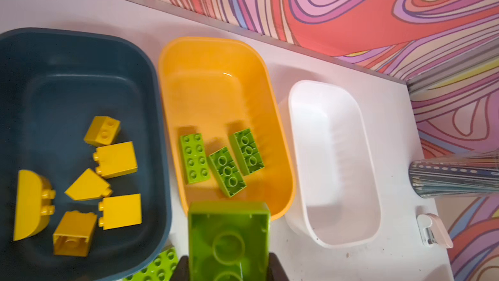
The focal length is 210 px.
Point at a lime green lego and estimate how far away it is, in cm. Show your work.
Location: (228, 268)
Edges: (190, 272), (266, 272)
Size in the image = 266 - 190 = 76 px
Physical size ≈ 2.9 cm
Distance = focal length * physical size / size in the image = 210 * 2.9 / 76 = 8.0 cm
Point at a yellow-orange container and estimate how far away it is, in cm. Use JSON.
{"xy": [212, 69], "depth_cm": 35.6}
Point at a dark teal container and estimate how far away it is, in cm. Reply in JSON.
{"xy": [66, 59], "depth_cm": 26.2}
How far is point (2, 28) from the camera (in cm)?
27.0
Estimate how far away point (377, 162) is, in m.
0.475
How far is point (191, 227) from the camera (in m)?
0.081
